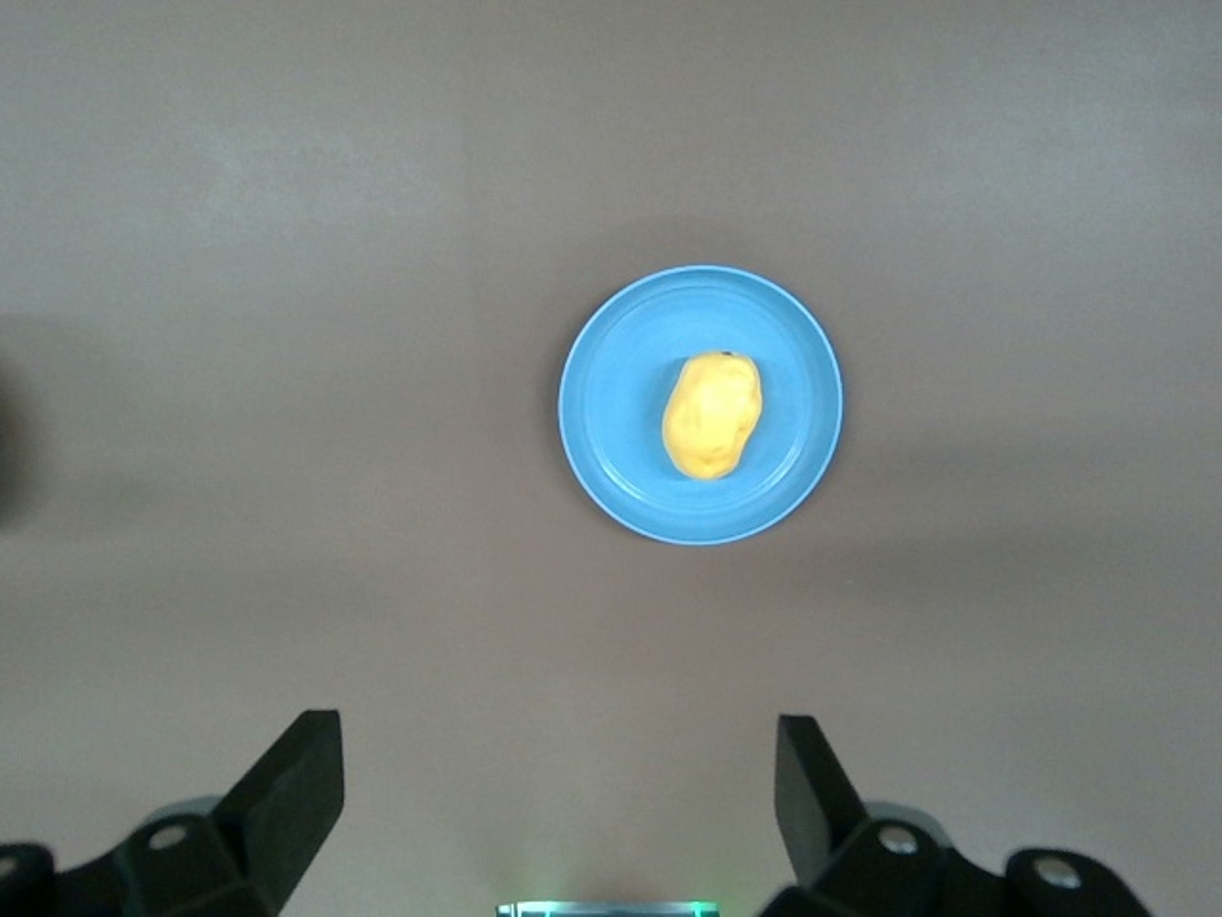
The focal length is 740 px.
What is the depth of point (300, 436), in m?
0.550
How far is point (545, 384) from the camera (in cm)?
53.8
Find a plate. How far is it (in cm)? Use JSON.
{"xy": [680, 314], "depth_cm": 51.9}
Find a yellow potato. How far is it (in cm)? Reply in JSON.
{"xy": [715, 405], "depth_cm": 48.8}
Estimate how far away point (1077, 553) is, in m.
0.553
